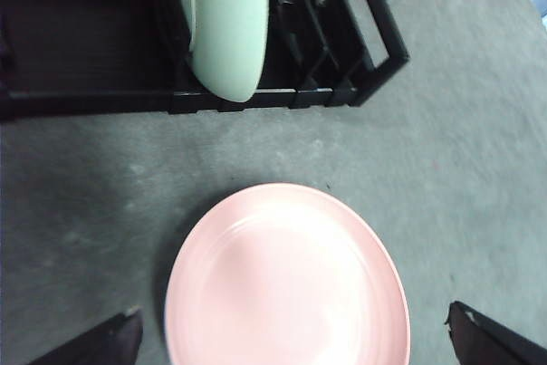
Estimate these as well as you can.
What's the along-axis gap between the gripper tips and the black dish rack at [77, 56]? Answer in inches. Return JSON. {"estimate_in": 9}
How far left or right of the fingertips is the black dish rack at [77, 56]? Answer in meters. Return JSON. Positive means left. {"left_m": 0.17}
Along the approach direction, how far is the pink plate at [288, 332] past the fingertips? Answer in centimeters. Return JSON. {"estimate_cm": 16}
